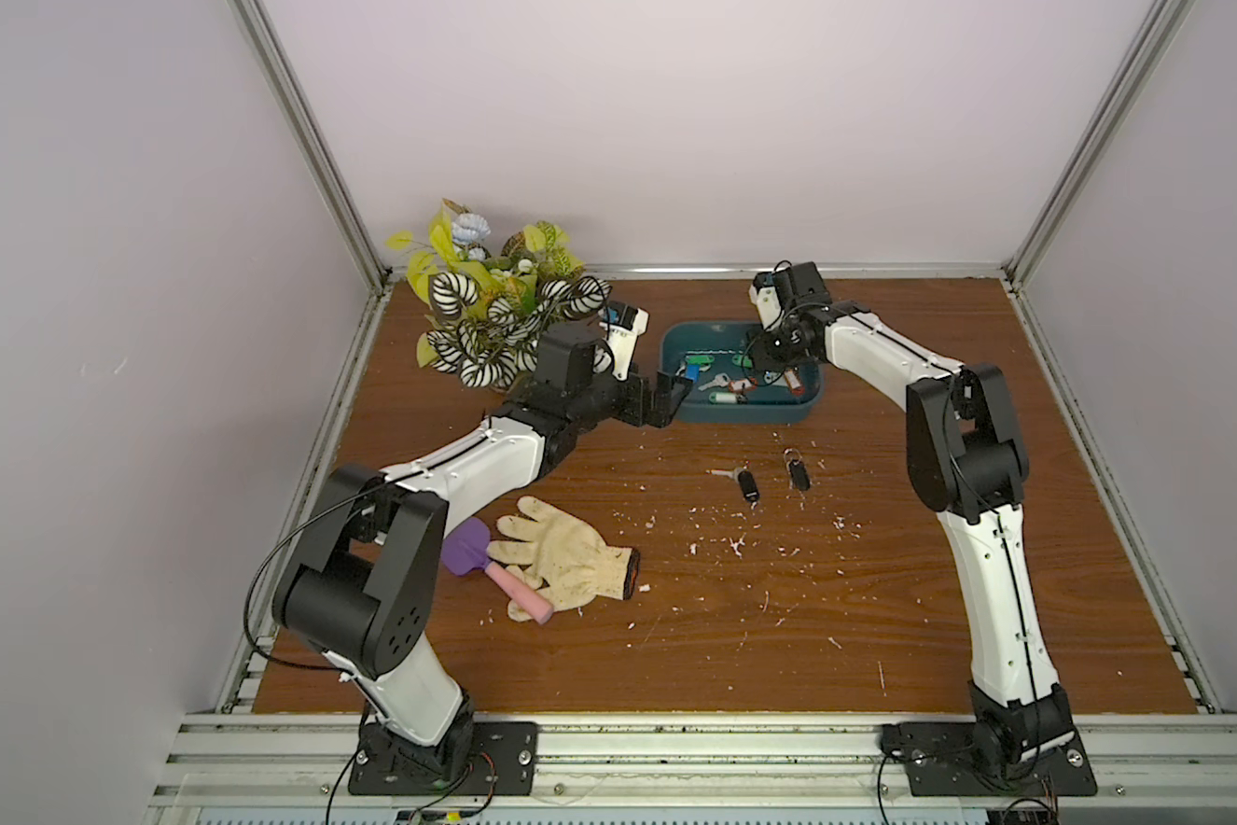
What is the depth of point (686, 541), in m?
0.918
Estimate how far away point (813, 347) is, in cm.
83.8
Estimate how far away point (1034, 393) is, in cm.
110.4
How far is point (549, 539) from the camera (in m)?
0.909
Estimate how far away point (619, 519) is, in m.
0.942
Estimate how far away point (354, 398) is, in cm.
109.7
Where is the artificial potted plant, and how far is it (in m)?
(500, 312), 0.876 m
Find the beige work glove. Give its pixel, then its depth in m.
(544, 549), 0.900 m
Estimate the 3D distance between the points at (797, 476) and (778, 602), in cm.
18.3
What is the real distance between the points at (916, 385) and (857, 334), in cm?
14.2
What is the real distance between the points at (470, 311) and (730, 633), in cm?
53.1
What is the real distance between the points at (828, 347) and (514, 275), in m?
0.451
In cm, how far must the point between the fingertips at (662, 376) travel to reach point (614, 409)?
12.3
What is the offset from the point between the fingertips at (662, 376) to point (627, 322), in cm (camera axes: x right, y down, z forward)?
-4.3, -7.2, -10.0
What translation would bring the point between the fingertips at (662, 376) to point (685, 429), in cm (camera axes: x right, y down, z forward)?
3.5, 8.8, 11.1
